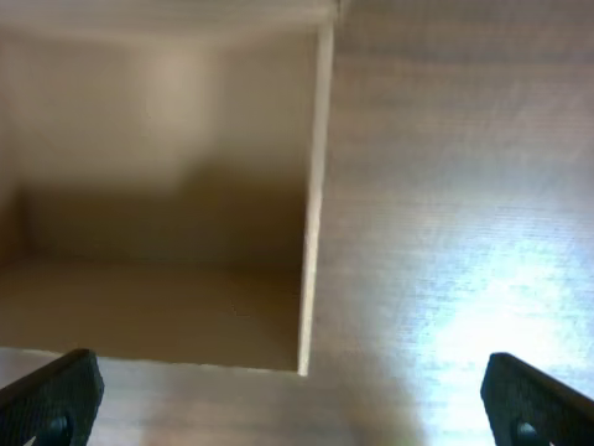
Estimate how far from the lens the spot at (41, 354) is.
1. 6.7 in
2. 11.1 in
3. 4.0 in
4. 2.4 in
1
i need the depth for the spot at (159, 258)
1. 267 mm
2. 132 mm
1
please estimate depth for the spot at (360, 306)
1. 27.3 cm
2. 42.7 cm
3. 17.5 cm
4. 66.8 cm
1
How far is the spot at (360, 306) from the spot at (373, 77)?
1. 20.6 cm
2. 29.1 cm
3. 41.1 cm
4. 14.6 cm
4
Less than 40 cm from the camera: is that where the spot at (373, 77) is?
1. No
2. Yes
2
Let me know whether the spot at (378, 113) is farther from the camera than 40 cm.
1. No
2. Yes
1
